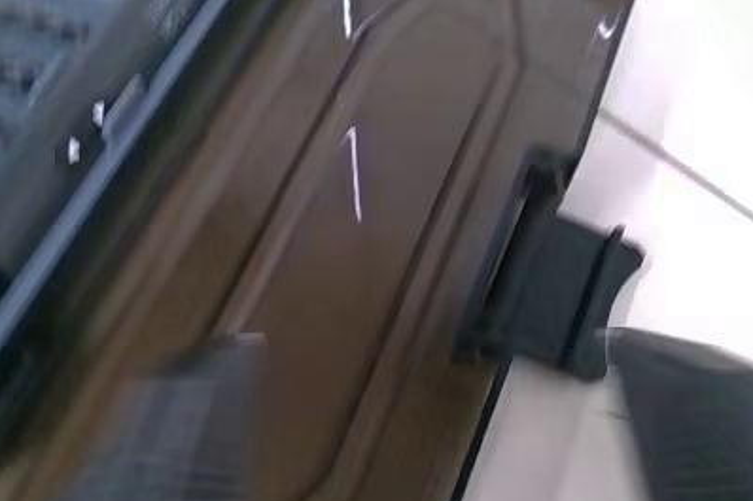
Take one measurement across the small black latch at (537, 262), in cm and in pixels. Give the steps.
Real span ≈ 2.6 cm
Edges: (491, 247), (618, 290)
Apparent span = √((618 − 491)² + (290 − 247)²) = 134 px
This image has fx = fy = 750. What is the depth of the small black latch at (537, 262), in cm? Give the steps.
Distance from the camera = focal length × real span ÷ apparent span = 750 × 2.6 ÷ 134 = 14.6 cm
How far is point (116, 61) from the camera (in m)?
0.161
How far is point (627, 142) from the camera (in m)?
0.177
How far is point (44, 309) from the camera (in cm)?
14.3
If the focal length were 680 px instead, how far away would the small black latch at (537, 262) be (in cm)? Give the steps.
Distance from the camera = focal length × real span ÷ apparent span = 680 × 2.6 ÷ 134 = 13.2 cm
